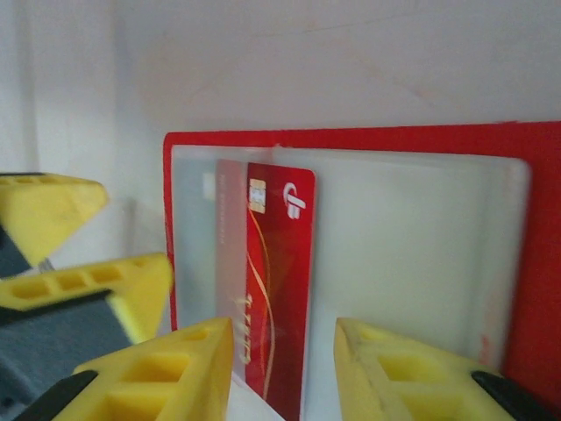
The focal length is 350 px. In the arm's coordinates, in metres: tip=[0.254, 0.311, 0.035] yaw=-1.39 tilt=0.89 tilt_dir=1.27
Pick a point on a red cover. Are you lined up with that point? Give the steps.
Red cover: at (532, 363)
Where the gripper would land if lowered vertically: (337, 311)
Offset right in the image ≈ 0.051 m
Offset up in the image ≈ 0.004 m
Image right, in the arm's axes = (cos(yaw), sin(yaw)) = (cos(-1.39), sin(-1.39)) = (0.180, -0.984)
Image up, in the arm's axes = (-sin(yaw), cos(yaw)) = (0.984, 0.180)
Move = offset right × image right + offset up × image up = 0.051 × (0.180, -0.984) + 0.004 × (0.984, 0.180) = (0.013, -0.049) m
Goal = tip + move = (0.254, 0.311) + (0.013, -0.049) = (0.267, 0.262) m
Distance to move = √(0.013² + (-0.049)²) = 0.051 m
Lined up (within 0.02 m)? 0.051 ≥ 0.02, so no
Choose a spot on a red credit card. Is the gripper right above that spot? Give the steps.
Red credit card: at (272, 331)
Where the gripper would land if lowered vertically: (337, 311)
Offset right in the image ≈ -0.029 m
Offset up in the image ≈ -0.016 m
Image right, in the arm's axes = (cos(yaw), sin(yaw)) = (cos(-1.39), sin(-1.39)) = (0.180, -0.984)
Image up, in the arm's axes = (-sin(yaw), cos(yaw)) = (0.984, 0.180)
Move = offset right × image right + offset up × image up = -0.029 × (0.180, -0.984) + (-0.016) × (0.984, 0.180) = (-0.021, 0.026) m
Goal = tip + move = (0.254, 0.311) + (-0.021, 0.026) = (0.233, 0.337) m
Distance to move = √((-0.021)² + 0.026²) = 0.033 m
Lined up (within 0.02 m)? 0.033 ≥ 0.02, so no
